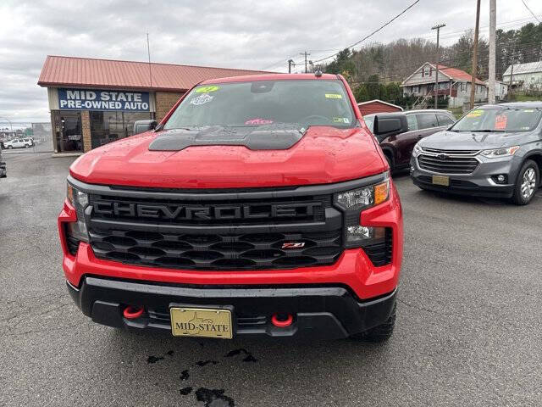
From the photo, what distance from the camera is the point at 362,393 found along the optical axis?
214 cm

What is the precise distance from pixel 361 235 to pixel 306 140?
653mm

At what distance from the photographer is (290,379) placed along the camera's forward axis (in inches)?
89.3

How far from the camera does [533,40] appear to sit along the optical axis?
60062 millimetres

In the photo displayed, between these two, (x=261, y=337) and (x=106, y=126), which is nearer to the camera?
(x=261, y=337)

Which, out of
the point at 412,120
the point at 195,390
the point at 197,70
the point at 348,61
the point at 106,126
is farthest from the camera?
the point at 348,61

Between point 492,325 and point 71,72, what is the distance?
2418 cm

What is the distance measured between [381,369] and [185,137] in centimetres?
185

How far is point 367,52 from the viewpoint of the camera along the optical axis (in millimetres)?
60781

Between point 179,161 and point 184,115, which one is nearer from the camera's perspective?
point 179,161

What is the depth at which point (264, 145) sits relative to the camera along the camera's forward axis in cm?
206

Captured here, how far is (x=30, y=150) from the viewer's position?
125ft

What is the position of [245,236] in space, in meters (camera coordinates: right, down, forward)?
(-0.13, 0.17, 1.91)

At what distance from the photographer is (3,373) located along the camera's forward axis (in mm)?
2369

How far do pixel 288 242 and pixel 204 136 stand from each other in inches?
36.7

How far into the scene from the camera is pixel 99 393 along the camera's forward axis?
218cm

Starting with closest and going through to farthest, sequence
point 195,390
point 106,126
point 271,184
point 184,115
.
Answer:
point 271,184 → point 195,390 → point 184,115 → point 106,126

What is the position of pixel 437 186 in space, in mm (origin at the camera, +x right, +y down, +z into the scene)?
(2974, -310, 6875)

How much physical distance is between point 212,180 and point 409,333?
1.84 meters

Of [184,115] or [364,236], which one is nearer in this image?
[364,236]

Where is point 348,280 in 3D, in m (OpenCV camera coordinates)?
(0.38, 0.37, 1.88)

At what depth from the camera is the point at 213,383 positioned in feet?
7.35

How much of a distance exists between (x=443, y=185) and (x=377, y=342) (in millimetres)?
4995
